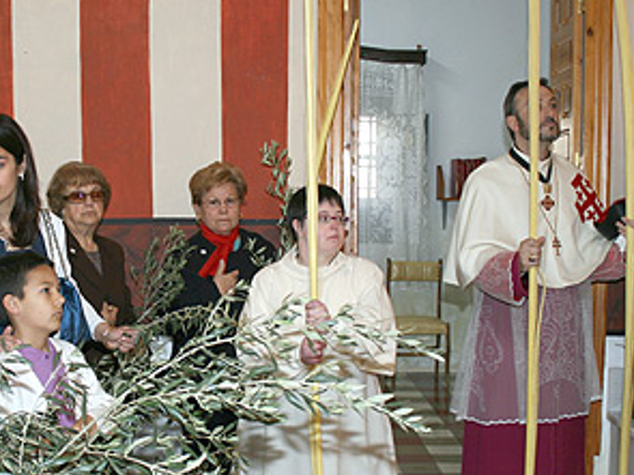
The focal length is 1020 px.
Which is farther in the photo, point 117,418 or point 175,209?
point 175,209

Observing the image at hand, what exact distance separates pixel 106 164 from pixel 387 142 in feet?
15.7

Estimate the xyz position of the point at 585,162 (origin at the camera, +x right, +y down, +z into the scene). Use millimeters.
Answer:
(1233, -345, 4839)

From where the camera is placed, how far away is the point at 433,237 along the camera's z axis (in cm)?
932

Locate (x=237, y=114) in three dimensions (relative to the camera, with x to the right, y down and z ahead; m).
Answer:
(-0.38, -0.58, 4.84)

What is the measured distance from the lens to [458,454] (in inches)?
247

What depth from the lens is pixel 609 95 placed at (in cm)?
485

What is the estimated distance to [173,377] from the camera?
1842mm

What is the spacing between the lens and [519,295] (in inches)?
153

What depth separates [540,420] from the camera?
13.3 ft

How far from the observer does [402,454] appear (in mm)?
6252

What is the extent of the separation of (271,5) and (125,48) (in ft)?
2.35

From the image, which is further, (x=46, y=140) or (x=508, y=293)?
(x=46, y=140)

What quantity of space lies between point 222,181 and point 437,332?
3.45m

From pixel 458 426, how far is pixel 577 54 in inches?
118

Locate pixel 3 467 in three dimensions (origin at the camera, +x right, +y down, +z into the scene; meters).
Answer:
(-0.57, 0.42, 1.82)

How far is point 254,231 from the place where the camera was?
4.78 metres

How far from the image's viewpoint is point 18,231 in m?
2.84

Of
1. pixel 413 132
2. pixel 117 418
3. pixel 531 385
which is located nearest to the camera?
pixel 117 418

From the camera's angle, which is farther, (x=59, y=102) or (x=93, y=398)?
(x=59, y=102)

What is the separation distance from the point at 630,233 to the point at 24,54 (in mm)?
2925

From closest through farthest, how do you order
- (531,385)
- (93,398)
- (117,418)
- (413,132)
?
(117,418) < (93,398) < (531,385) < (413,132)

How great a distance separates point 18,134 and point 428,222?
6794 millimetres
